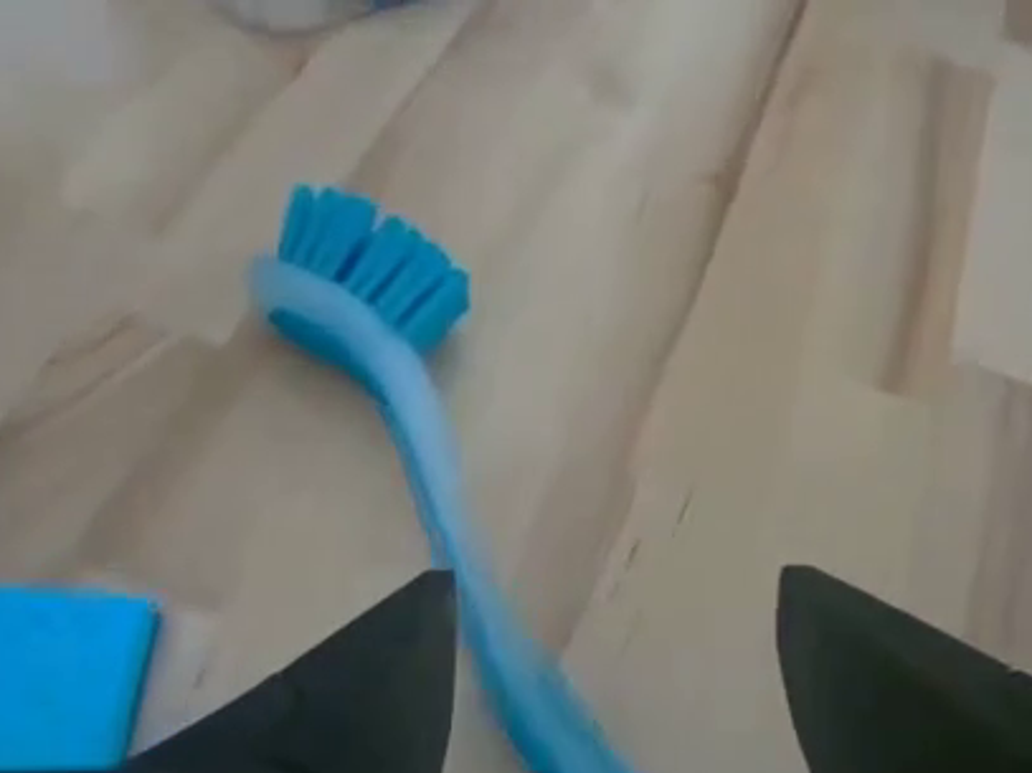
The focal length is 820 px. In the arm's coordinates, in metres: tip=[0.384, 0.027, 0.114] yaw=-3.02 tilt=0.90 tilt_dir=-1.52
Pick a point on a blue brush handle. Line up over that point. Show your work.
Blue brush handle: at (531, 736)
Where the gripper would land: (549, 755)
Offset right in the picture ≈ -0.004 m
Offset up in the picture ≈ 0.006 m
Picture right, in the arm's axes = (cos(yaw), sin(yaw)) = (cos(-3.02), sin(-3.02)) = (-0.993, -0.121)
Picture up, in the arm's axes = (-sin(yaw), cos(yaw)) = (0.121, -0.993)
Move = offset right * picture right + offset up * picture up = -0.004 * (-0.993, -0.121) + 0.006 * (0.121, -0.993) = (0.005, -0.005) m
Goal = tip + move = (0.384, 0.027) + (0.005, -0.005) = (0.389, 0.022) m
Distance to move = sqrt(0.005^2 + (-0.005)^2) = 0.007 m
Lined up before the move (within 0.02 m)? 0.007 < 0.02, so yes
